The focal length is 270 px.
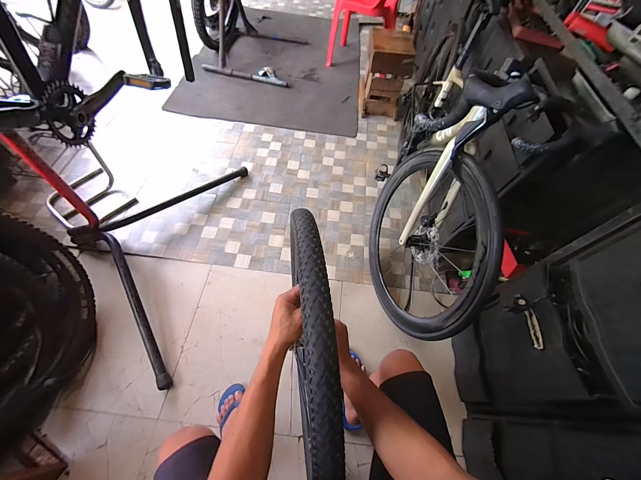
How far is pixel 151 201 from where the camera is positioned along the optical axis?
1.357 m

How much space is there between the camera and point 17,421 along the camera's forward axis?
842mm

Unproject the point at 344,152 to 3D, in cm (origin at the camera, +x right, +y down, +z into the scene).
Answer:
(14.2, -51.5, 159.1)

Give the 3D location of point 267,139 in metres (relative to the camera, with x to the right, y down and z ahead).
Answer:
(-0.315, -0.601, 1.610)

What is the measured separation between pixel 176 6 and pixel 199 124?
31.50 inches

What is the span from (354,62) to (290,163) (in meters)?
1.159

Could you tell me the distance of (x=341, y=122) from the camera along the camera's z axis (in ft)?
5.615

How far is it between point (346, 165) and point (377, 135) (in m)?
0.317

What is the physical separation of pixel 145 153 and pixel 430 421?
5.788 feet

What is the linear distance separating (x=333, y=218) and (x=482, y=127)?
86.0 cm

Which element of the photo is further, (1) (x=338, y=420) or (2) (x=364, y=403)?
(2) (x=364, y=403)

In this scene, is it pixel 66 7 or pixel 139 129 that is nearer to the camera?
pixel 66 7

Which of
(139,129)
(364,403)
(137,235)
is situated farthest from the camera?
(139,129)

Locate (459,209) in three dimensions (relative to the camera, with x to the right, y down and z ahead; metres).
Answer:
(0.560, -0.125, 1.086)

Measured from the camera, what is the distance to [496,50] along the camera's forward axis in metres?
1.022

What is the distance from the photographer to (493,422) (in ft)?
2.598

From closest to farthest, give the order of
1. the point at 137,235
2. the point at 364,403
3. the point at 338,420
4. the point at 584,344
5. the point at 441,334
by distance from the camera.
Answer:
1. the point at 338,420
2. the point at 364,403
3. the point at 584,344
4. the point at 441,334
5. the point at 137,235

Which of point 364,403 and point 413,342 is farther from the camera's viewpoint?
point 413,342

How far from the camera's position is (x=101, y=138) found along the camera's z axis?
1503 mm

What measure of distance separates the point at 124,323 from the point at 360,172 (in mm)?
1291

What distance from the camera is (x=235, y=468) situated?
366 mm

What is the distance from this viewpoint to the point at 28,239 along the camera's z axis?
3.109ft

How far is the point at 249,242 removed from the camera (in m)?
1.267
